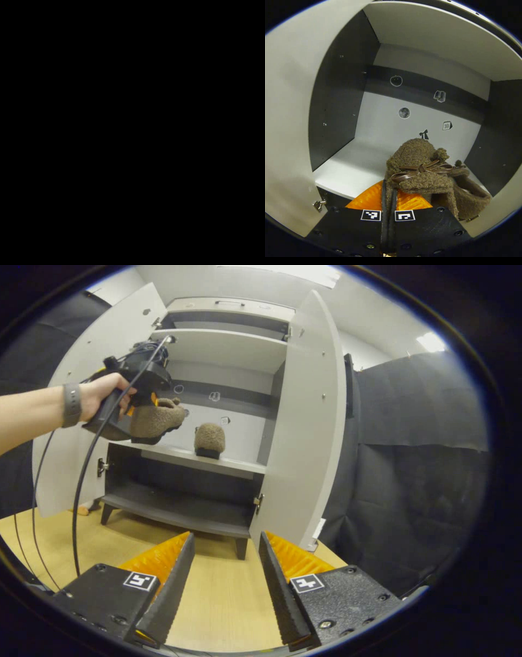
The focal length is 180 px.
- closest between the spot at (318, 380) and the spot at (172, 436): The spot at (318, 380).
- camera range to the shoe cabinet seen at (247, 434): 70.4 cm.
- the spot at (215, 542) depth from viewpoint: 48.8 cm.
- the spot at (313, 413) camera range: 26.3 cm.
